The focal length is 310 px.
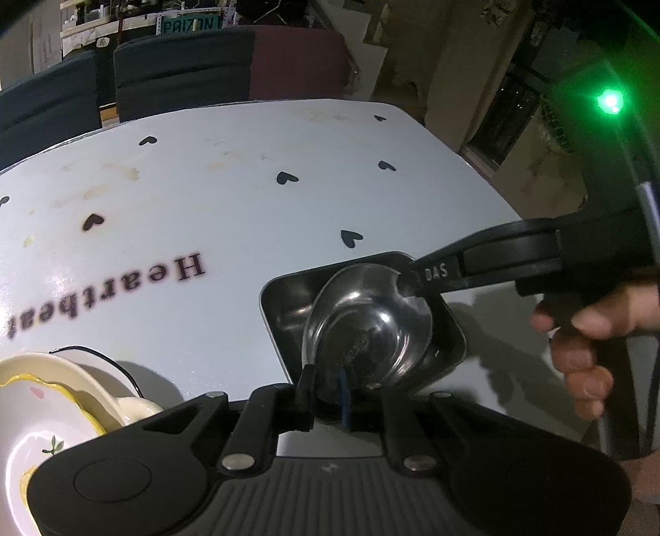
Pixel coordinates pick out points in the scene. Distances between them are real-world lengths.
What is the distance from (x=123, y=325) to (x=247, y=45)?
82.8 cm

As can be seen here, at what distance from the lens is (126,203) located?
278 mm

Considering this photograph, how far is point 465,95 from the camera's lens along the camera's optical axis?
1950 millimetres

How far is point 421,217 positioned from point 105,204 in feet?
1.259

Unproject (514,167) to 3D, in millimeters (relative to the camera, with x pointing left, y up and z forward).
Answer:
(-1417, 1034, 1893)

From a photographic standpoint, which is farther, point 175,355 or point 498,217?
point 498,217

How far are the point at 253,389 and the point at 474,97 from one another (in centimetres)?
269.3

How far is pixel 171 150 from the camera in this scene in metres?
0.344

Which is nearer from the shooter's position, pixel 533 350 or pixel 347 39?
pixel 533 350

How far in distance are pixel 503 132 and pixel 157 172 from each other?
2.614 metres

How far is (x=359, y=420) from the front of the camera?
0.097 meters

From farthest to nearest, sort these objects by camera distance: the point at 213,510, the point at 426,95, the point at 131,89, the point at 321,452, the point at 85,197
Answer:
the point at 426,95 > the point at 131,89 > the point at 85,197 > the point at 321,452 > the point at 213,510

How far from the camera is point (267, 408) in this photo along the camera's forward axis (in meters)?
0.086

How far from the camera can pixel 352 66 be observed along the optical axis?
1.762 meters

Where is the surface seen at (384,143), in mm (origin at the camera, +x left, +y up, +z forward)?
(-93, 268, 468)

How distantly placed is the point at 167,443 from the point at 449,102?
2.929 m

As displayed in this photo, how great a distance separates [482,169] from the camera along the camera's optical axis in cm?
224.3

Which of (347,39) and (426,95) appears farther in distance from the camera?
(426,95)

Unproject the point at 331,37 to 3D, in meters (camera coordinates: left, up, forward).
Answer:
(-0.017, 1.615, 1.363)

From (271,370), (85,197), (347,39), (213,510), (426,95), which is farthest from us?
(426,95)

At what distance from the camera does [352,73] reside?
1.818 m

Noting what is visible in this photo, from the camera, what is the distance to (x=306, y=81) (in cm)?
155.4

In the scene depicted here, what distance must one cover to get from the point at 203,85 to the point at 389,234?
741mm
